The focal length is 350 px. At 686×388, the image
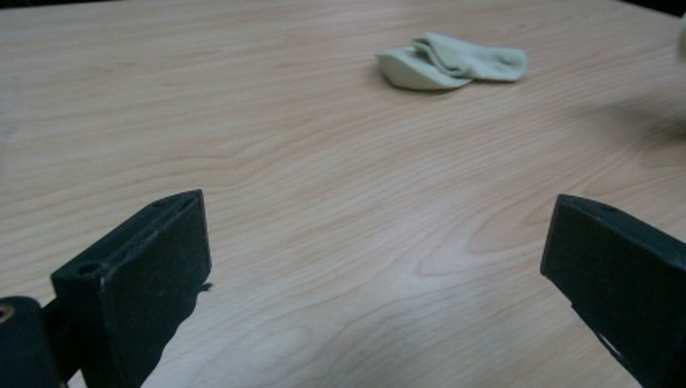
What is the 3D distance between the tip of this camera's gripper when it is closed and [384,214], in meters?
0.067

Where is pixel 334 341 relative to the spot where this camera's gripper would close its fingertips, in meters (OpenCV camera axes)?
(-0.013, 0.048, 0.017)

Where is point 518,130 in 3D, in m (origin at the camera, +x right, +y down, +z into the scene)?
(0.122, -0.045, 0.243)

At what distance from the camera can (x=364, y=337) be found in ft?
0.434

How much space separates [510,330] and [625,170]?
149 millimetres

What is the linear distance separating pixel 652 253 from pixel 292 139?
0.191 meters

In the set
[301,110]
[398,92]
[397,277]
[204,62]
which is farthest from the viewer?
[204,62]

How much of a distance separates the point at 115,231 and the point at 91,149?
0.604 feet

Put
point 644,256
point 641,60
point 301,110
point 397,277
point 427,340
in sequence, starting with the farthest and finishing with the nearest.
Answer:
point 641,60, point 301,110, point 397,277, point 427,340, point 644,256

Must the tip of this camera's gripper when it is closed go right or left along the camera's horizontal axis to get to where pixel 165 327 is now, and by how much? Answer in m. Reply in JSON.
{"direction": "left", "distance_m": 0.046}

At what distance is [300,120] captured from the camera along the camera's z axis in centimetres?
24.3

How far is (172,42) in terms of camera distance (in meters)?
0.344

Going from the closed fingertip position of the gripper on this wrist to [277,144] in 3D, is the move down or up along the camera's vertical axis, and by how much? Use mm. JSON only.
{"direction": "up", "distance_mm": 39}

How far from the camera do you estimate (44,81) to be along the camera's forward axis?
276 millimetres

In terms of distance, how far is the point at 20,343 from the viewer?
0.048 metres

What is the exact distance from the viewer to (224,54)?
32.5 centimetres

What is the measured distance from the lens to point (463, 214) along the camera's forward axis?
18.1 centimetres

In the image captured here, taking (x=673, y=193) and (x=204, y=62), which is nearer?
(x=673, y=193)

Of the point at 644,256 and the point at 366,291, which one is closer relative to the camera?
the point at 644,256

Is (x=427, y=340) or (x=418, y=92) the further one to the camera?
(x=418, y=92)

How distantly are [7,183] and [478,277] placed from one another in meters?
0.246

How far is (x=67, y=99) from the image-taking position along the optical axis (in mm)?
257

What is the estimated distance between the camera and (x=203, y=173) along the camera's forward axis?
0.198 metres

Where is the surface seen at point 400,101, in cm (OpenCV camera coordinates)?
(4.3, -7.1, 26.7)

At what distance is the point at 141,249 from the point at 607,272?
0.093m

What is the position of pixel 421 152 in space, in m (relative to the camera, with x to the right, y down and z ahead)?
(0.049, -0.026, 0.219)

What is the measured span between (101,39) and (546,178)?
16.21 inches
